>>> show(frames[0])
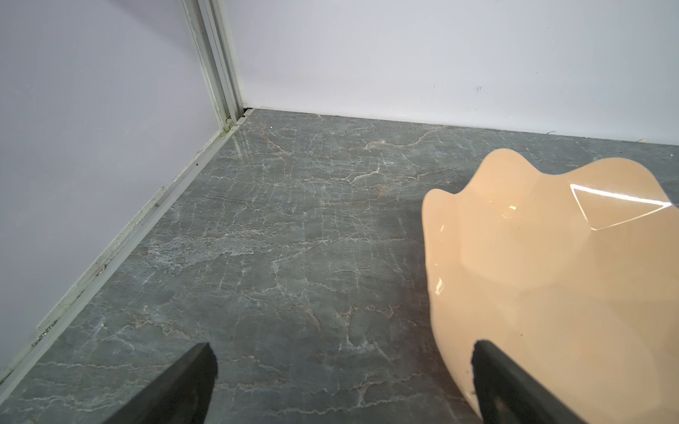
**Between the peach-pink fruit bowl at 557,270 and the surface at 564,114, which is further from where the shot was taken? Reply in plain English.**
The farther one is the surface at 564,114.

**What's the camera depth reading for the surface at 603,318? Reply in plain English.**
Looks like 7.5 inches.

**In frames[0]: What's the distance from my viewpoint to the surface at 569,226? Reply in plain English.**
It's roughly 8.8 inches from the lens.

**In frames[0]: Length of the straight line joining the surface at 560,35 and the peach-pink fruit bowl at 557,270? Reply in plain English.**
Straight line: 11.6 inches.

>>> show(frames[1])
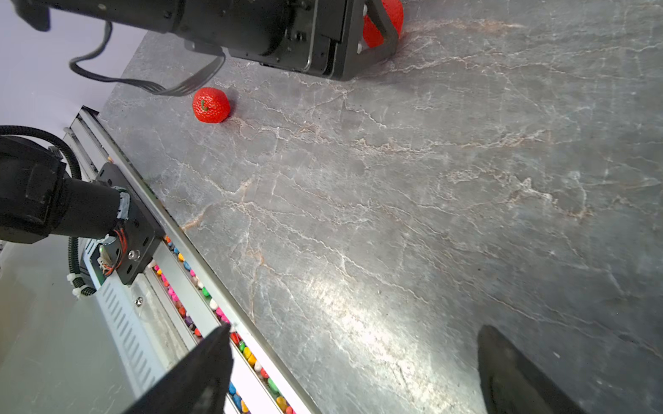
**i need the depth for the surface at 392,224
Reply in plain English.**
Roughly 8.4 inches.

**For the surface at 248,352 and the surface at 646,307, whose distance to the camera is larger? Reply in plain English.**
The surface at 248,352 is the farther one.

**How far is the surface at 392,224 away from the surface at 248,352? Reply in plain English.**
Looks like 6.4 inches.

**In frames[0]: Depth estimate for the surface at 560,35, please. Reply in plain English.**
That's 12.9 inches.

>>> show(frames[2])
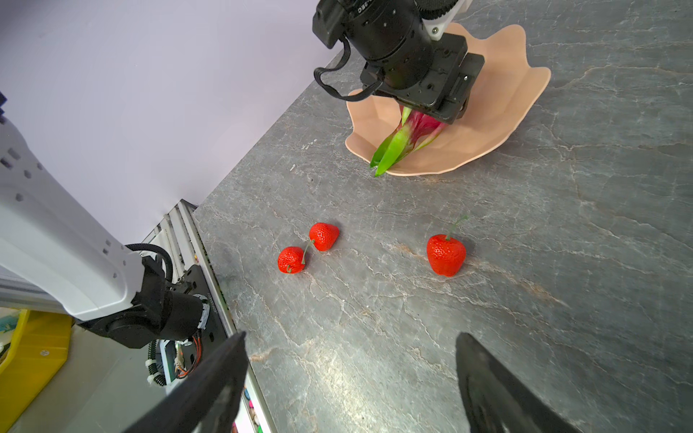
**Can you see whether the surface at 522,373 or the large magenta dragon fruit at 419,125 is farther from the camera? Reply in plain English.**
The large magenta dragon fruit at 419,125.

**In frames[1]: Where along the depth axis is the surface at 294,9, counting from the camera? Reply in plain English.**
6.1 inches or so.

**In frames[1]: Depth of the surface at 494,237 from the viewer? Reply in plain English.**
Estimated at 6.9 inches.

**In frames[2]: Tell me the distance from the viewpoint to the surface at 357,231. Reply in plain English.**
Around 13.9 inches.

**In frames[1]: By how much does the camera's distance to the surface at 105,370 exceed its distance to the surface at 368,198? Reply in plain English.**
Estimated 4.7 inches.

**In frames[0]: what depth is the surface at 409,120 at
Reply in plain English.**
I'd estimate 16.6 inches.

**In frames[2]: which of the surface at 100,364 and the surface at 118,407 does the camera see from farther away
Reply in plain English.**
The surface at 100,364, it's more distant.

